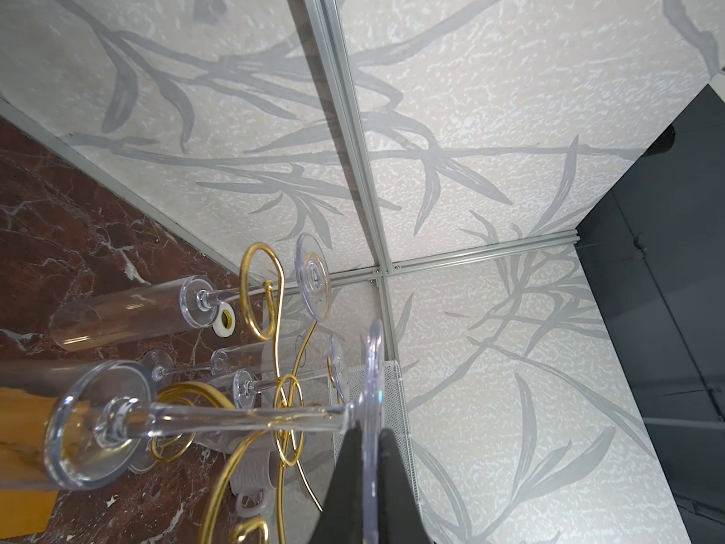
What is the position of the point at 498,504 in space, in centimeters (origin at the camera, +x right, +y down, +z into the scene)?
(32.4, 51.7, 71.5)

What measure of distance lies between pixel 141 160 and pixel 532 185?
2.443ft

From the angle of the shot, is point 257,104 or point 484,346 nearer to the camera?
point 257,104

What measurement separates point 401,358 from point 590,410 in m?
0.482

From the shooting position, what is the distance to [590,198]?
0.731 metres

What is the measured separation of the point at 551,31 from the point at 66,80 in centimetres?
59.3

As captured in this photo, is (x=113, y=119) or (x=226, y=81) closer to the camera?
(x=226, y=81)

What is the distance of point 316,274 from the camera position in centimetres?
26.1

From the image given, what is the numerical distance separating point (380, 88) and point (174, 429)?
43.6 cm

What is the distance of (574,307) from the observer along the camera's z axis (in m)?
0.830

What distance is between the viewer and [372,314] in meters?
0.924

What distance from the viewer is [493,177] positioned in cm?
62.8

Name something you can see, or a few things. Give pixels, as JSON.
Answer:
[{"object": "wine glass", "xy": [219, 418]}]

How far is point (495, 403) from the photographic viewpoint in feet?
2.587

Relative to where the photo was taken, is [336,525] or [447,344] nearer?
[336,525]

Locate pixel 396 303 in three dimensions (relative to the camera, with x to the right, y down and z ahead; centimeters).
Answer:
(10.4, 9.0, 92.6)

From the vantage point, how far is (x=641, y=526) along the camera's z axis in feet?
2.134

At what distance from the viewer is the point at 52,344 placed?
1.204 feet
